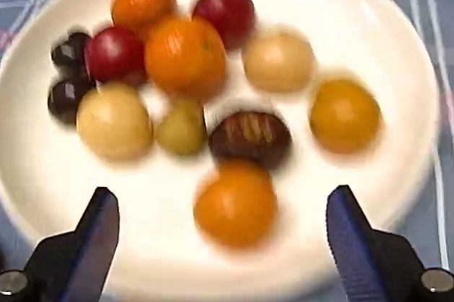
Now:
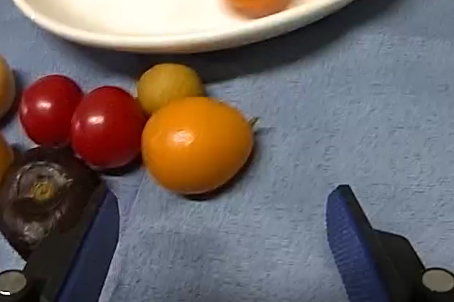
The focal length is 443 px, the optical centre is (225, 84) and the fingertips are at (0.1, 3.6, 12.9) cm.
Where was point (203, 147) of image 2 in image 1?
out of view
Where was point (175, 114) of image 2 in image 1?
out of view
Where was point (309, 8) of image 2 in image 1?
[291, 272]
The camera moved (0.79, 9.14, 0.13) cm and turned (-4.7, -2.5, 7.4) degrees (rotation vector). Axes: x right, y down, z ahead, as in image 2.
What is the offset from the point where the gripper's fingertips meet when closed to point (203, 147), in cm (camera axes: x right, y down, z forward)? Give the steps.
Same point in image 1: out of view, so can't triangulate
Depth by eye ≈ 14.6 cm
Right of the camera = (x - centre x) × depth / focal length = (203 - 225) × 14.6 / 443 = -0.7 cm
Down from the camera = (y - centre y) × depth / focal length = (147 - 84) × 14.6 / 443 = 2.1 cm
From the fingertips = (right, down, depth) - fingertips = (-0.7, 2.1, 14.6) - (0.1, 3.6, 12.9) = (-0.8, -1.5, 1.7) cm
Between the fingers? no
